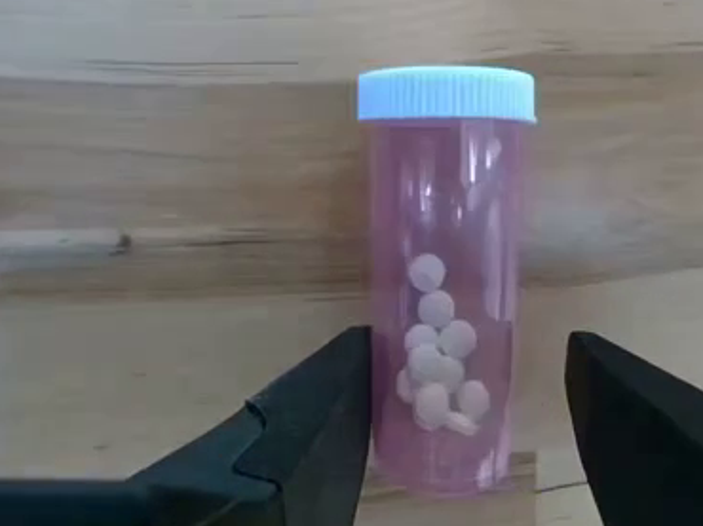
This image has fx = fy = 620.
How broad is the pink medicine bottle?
0.024 metres
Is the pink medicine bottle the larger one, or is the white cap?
The pink medicine bottle
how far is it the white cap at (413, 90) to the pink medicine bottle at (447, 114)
0.006 metres
